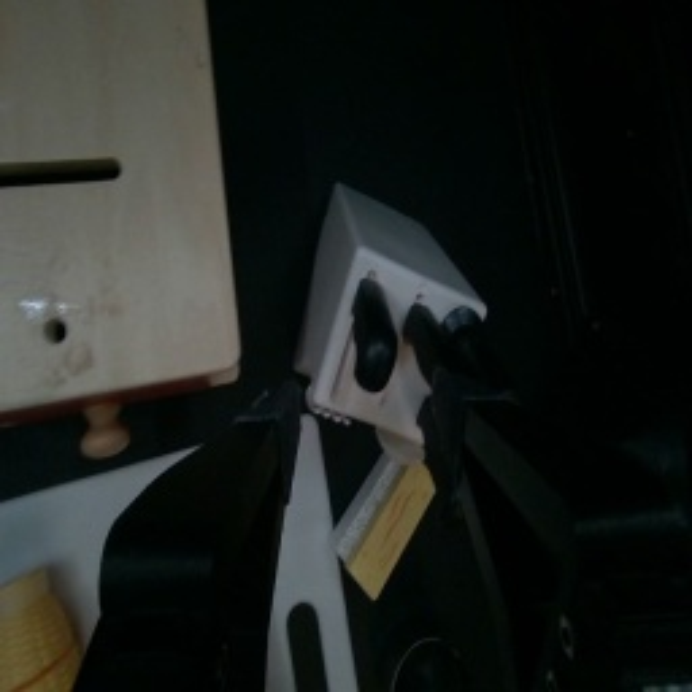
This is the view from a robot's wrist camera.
From the lens, the surface at x=390, y=501 is about 0.30 m away.
From the lens, the surface at x=455, y=171 is about 0.37 m away.
In the real scene, the surface at x=187, y=574 and the surface at x=498, y=250 are separated by 0.35 m, point to point.
Of the surface at x=187, y=574 and the surface at x=498, y=250, the camera is farther from the surface at x=498, y=250.
The surface at x=258, y=425 appears at a camera distance of 0.11 m.
Looking through the camera, the surface at x=379, y=655 is about 0.32 m away.
From the lens, the surface at x=4, y=485 is about 0.27 m away.
The surface at x=379, y=655 and the surface at x=258, y=425 are 0.27 m apart.
